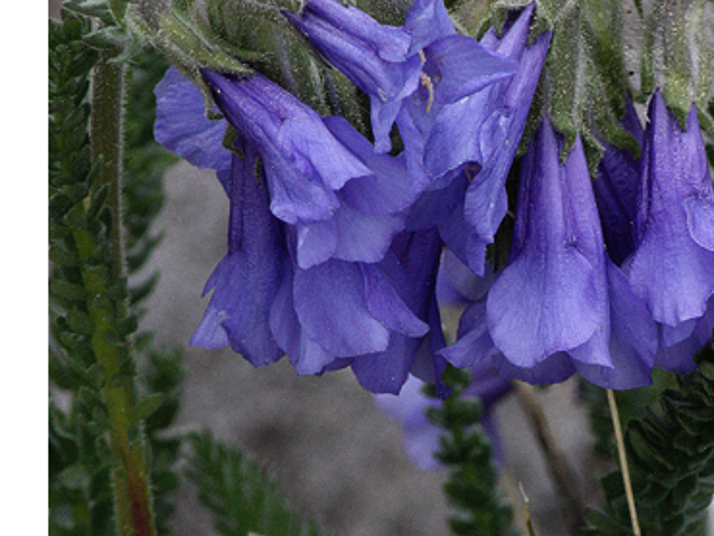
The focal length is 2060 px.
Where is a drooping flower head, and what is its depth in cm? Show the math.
Location: (686, 240)
Endpoints: (659, 91), (693, 365)
Apparent size = sqrt((693 - 659)^2 + (365 - 91)^2) = 276 px
Real size: about 2.5 cm
Depth = focal length * real size / apparent size = 2060 * 2.5 / 276 = 18.7 cm
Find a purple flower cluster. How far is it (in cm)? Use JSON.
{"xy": [446, 205], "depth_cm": 18.3}
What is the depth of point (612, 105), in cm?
19.8
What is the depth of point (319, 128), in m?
0.176
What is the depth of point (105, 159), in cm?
20.0
